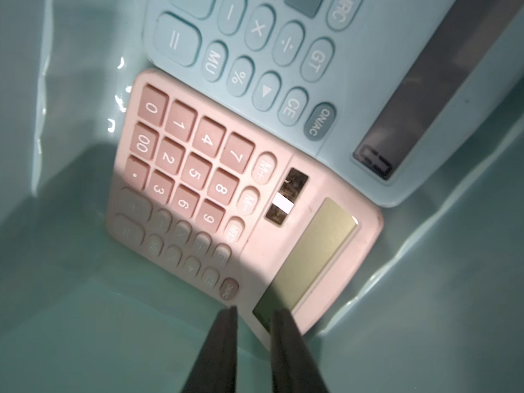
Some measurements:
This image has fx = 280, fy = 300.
**Someone named the side of the pink calculator located at x=225, y=205 that the blue calculator located at x=361, y=31 is on and got it wrong. Which side did they name, left or right?**
left

**To tow the blue calculator located at x=361, y=31 toward the nearer side edge of the picture, do you pull it right?**
yes

